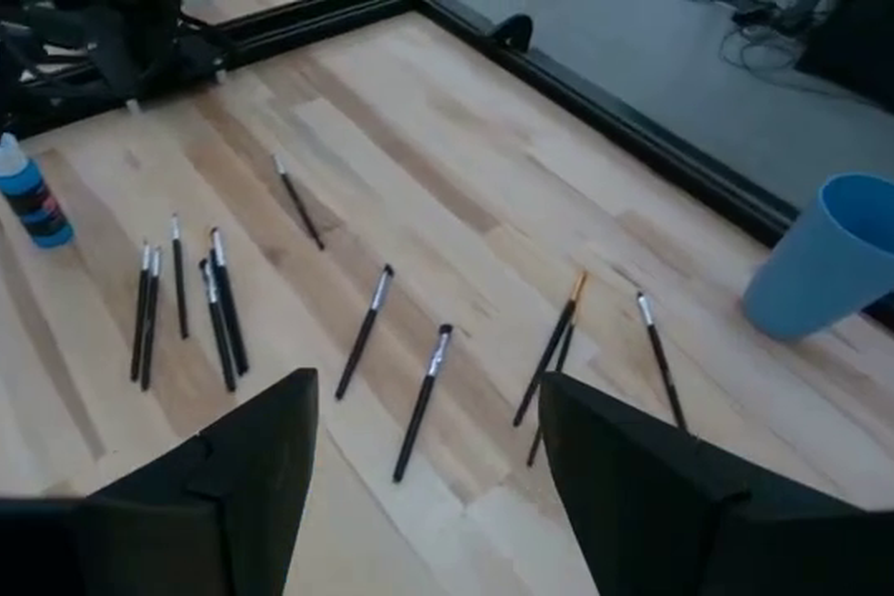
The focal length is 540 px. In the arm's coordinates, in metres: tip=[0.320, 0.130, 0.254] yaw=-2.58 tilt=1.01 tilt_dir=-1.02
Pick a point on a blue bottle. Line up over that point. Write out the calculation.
Blue bottle: pixel (12, 168)
Spot straight below the gripper: below the image
Offset right in the image ≈ -0.292 m
Offset up in the image ≈ 0.278 m
Image right, in the arm's axes = (cos(yaw), sin(yaw)) = (cos(-2.58), sin(-2.58)) = (-0.846, -0.533)
Image up, in the arm's axes = (-sin(yaw), cos(yaw)) = (0.533, -0.846)
Move = offset right · image right + offset up · image up = -0.292 · (-0.846, -0.533) + 0.278 · (0.533, -0.846) = (0.395, -0.080) m
New position = tip + move = (0.320, 0.130) + (0.395, -0.080) = (0.715, 0.050) m
Length of the move = √(0.395² + (-0.080)²) = 0.403 m
Lined up before moving (within 0.02 m)? 0.403 ≥ 0.02, so no
